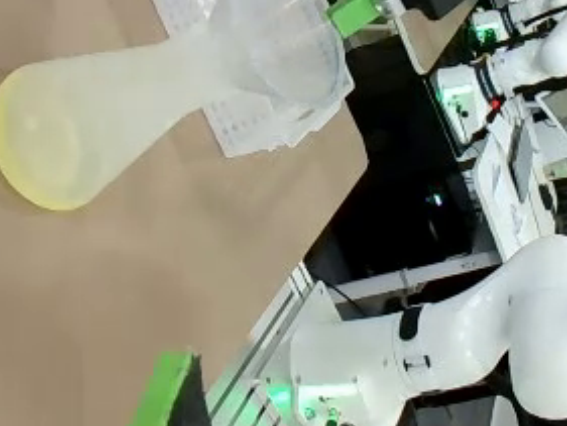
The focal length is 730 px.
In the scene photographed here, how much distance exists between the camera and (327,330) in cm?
93.9

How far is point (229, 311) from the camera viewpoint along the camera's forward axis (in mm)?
650

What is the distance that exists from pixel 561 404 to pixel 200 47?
0.563 meters

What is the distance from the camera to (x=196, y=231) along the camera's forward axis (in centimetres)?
63.9

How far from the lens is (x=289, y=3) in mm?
398

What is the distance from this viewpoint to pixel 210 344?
2.012 ft

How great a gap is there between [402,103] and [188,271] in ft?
4.506

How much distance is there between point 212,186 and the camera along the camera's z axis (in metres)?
0.677

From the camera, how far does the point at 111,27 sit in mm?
602

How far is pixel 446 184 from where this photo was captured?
9.144 ft

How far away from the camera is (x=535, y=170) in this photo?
8.499 feet

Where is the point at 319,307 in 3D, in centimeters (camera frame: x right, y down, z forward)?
(4.9, 13.3, 101.6)

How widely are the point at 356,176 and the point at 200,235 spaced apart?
1.195ft

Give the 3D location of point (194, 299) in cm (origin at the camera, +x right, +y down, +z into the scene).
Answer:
(-7.6, 7.3, 61.1)

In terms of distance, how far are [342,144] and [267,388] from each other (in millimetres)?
327

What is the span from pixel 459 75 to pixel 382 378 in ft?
3.961

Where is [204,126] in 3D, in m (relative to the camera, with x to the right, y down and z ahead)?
(-0.076, -0.081, 0.688)

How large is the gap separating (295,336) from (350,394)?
0.108m
